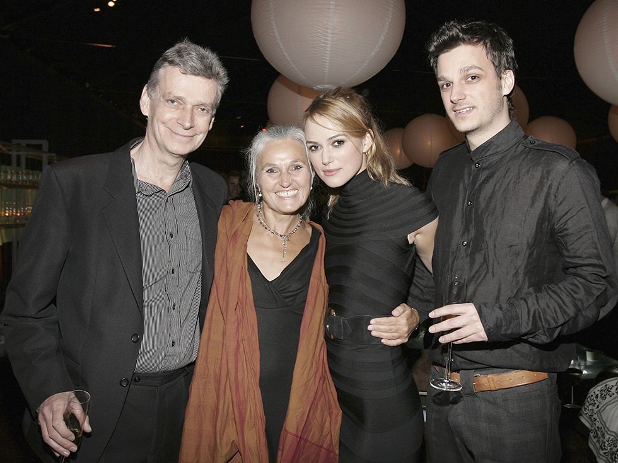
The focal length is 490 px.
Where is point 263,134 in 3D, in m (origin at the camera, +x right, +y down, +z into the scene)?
(-0.19, -0.40, 2.03)

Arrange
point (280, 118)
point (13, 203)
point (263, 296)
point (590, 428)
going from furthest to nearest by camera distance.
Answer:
point (13, 203) > point (280, 118) > point (590, 428) > point (263, 296)

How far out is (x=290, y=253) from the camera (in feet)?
6.60

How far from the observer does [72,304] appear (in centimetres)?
157

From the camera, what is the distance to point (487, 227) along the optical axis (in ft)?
5.28

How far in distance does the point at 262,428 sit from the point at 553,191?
1289 millimetres

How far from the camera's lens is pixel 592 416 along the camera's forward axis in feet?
9.13

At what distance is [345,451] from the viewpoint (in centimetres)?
181

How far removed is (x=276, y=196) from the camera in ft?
6.37

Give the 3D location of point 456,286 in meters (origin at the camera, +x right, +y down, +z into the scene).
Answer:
(0.48, 0.18, 1.59)

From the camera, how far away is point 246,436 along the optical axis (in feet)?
5.92

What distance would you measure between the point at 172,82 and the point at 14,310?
906 mm

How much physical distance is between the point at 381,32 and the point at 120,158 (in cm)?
155

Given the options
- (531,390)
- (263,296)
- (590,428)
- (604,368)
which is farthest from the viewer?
(604,368)

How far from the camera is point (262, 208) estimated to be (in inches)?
82.9

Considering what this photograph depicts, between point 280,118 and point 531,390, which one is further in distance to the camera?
point 280,118

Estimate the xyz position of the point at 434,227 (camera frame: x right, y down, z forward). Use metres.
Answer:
(0.47, -0.01, 1.84)

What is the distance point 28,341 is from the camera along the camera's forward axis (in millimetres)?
1499

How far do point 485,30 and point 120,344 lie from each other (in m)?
1.59

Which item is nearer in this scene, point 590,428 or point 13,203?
point 590,428

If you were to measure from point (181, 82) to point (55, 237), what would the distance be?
675 millimetres

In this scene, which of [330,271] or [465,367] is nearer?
[465,367]

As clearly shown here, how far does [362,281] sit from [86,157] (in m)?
1.06
